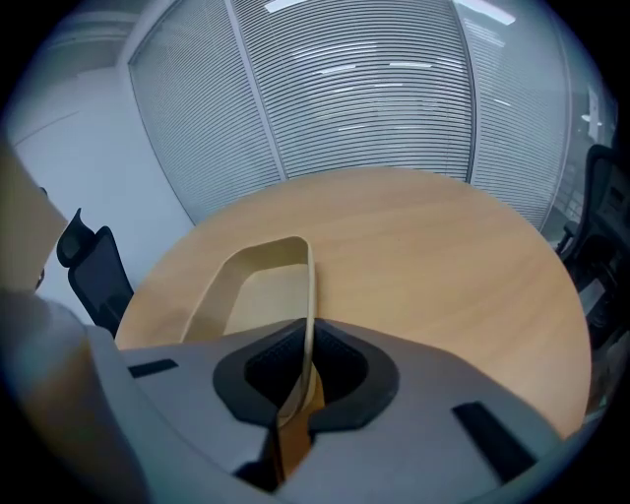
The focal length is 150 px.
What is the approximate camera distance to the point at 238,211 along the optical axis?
0.497 metres

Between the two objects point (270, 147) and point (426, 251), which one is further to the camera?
point (270, 147)

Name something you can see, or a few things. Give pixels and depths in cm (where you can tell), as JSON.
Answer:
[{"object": "container", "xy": [261, 296]}, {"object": "table", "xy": [443, 257], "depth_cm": 15.9}]

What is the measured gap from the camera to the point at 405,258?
0.579 feet

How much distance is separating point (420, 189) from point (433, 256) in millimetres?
246

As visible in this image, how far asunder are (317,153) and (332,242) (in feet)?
2.230

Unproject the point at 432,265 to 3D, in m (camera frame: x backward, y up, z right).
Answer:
(-0.156, -0.021, 0.145)

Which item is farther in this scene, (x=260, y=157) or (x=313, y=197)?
(x=260, y=157)

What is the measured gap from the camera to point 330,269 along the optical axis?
0.639ft

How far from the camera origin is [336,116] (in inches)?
22.29

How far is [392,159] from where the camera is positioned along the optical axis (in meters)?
0.648

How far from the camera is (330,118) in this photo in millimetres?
577

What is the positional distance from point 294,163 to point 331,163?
20.2 cm

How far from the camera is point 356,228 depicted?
0.250m

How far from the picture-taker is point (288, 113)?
583 millimetres

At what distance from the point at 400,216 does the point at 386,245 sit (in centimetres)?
8.9

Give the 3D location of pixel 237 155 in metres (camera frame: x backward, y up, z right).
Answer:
(-0.760, 0.572, -0.473)

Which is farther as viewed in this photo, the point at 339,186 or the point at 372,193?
the point at 339,186
